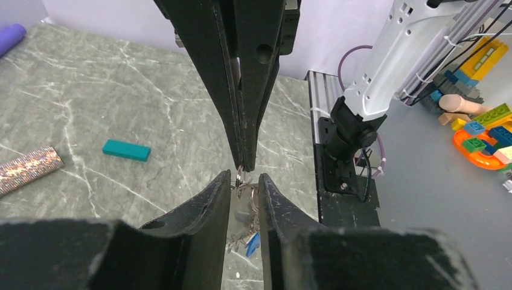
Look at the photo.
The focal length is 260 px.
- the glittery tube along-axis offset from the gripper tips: 14 cm
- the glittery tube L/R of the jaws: left
